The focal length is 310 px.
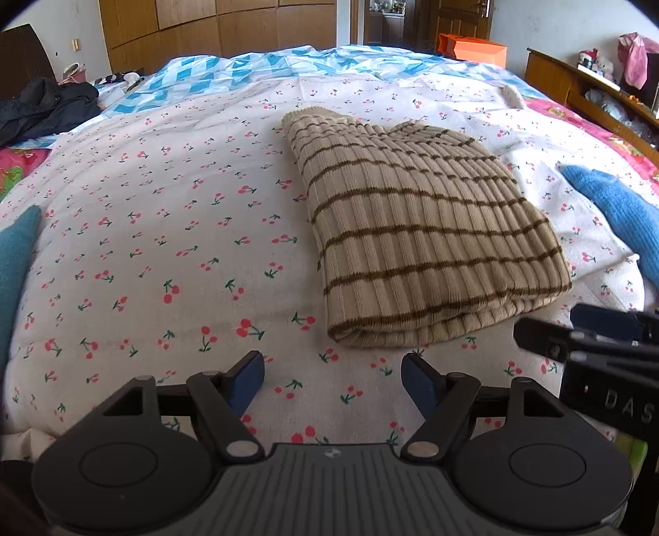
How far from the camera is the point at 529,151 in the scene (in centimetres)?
32.1

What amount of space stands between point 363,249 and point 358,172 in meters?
0.056

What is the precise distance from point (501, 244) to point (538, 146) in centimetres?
30.5

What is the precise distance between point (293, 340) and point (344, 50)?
108.6 centimetres

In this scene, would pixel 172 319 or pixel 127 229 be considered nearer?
pixel 172 319

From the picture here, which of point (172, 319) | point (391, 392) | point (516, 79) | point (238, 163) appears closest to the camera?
point (391, 392)

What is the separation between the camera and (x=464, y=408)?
7.5 centimetres

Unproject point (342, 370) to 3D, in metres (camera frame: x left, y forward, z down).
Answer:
(-0.006, 0.174, 0.049)

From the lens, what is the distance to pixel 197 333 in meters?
0.187

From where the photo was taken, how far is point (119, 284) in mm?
206

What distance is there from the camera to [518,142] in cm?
33.0

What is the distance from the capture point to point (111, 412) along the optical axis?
6.6 centimetres

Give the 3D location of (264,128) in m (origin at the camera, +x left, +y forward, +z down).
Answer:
(0.095, 0.384, -0.222)

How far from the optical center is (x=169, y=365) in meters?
0.171

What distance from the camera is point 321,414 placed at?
0.510ft

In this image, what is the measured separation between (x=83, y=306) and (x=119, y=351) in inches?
2.53

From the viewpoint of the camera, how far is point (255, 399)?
0.160 m

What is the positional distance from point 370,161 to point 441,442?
19.0 centimetres

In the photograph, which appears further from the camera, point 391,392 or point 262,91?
point 262,91

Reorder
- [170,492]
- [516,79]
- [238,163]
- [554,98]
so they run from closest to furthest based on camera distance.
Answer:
1. [170,492]
2. [238,163]
3. [516,79]
4. [554,98]

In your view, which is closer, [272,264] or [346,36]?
[272,264]

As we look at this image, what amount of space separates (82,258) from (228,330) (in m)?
0.184

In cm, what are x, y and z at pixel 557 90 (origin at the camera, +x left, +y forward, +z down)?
(-115.2, 100.2, -100.0)
